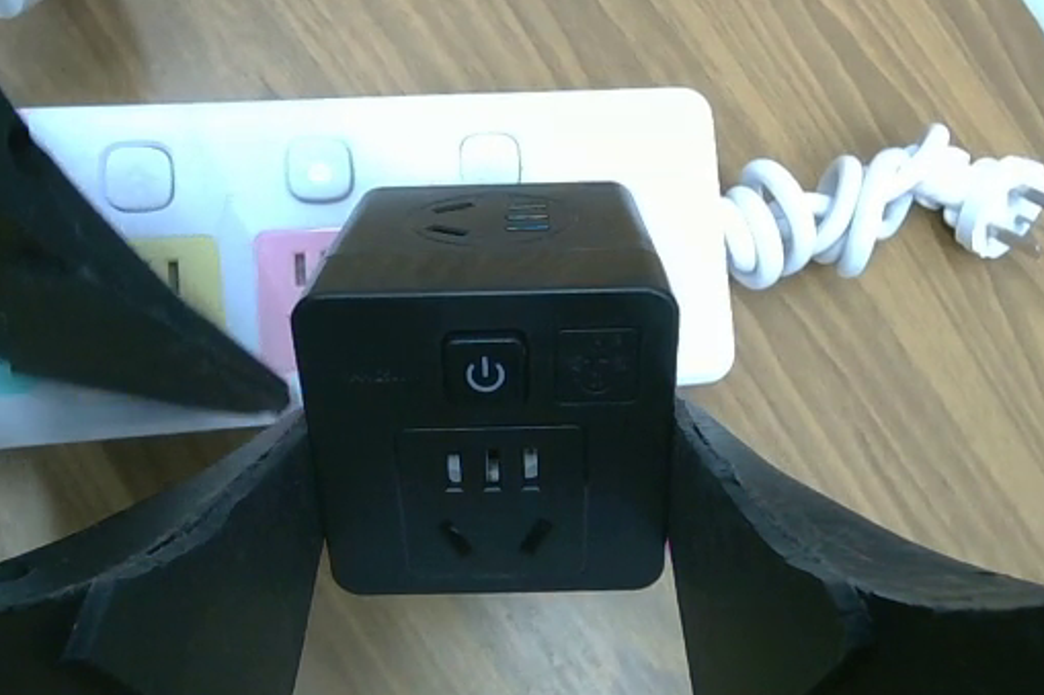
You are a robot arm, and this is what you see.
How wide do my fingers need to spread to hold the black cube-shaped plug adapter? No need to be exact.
6 cm.
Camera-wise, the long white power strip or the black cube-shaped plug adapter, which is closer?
The black cube-shaped plug adapter.
